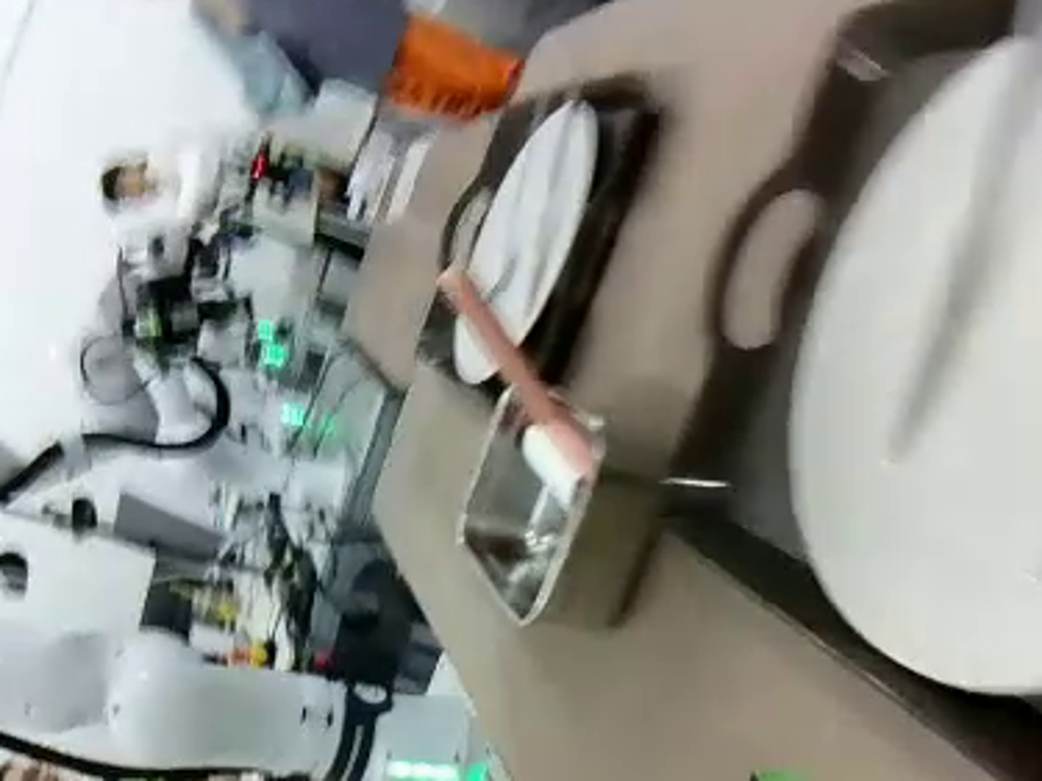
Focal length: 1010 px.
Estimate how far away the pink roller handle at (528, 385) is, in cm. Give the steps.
Physical span ≈ 14.1 cm
Endpoints: (446, 274), (594, 475)
Span in the image = √((594 − 446)² + (475 − 274)²) = 250 px
Distance = focal length × physical span ÷ span in the image = 1010 × 14.1 ÷ 250 = 57.0 cm
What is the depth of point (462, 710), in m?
1.115
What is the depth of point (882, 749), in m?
0.360
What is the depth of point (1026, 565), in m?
0.297
